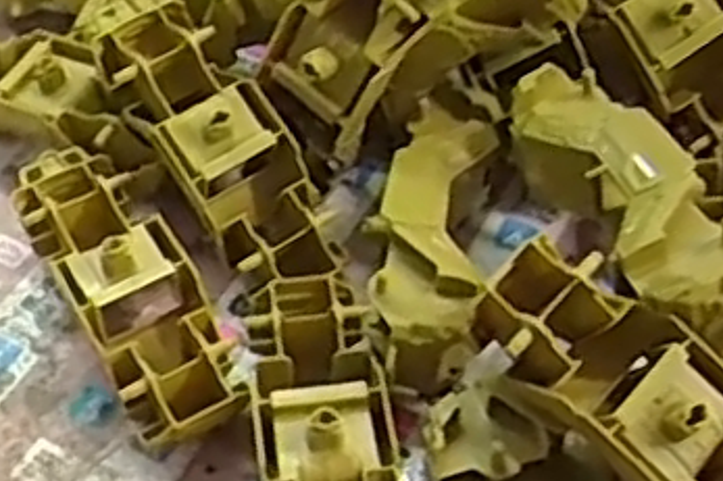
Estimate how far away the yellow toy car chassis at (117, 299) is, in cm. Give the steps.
Edge pixels: (49, 150), (207, 433)
True size ~ 15.4 cm
Size in the image = sqrt((207 - 49)**2 + (433 - 150)**2) = 324 px
Focal length ~ 1210 px
Depth = focal length * true size / size in the image = 1210 * 15.4 / 324 = 57.5 cm
